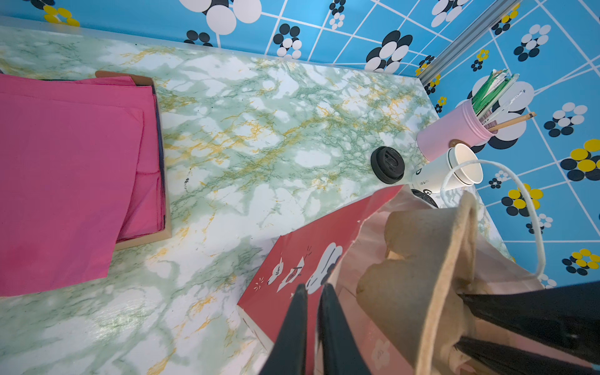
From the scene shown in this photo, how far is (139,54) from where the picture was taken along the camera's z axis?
1.170ft

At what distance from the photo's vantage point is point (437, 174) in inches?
18.93

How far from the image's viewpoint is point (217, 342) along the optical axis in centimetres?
26.8

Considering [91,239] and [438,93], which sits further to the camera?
[438,93]

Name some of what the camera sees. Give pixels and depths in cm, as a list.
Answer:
- box (65, 178): 23.1 cm

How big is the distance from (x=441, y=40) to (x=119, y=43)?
2.737 feet

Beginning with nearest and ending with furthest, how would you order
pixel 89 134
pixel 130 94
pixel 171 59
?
pixel 89 134
pixel 130 94
pixel 171 59

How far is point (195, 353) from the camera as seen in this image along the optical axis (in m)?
0.256

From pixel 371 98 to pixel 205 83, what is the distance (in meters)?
0.428

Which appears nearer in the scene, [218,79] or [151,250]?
[151,250]

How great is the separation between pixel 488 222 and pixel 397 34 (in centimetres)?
58.4

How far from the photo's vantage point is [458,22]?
63.3 centimetres

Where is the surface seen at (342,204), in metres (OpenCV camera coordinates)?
(0.060, 0.059, 0.429)

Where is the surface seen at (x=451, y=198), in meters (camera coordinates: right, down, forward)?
(0.387, 0.066, 0.591)

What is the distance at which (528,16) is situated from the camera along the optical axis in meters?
0.568

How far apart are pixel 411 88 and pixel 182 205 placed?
0.745 metres

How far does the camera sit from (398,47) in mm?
647

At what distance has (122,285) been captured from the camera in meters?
0.250
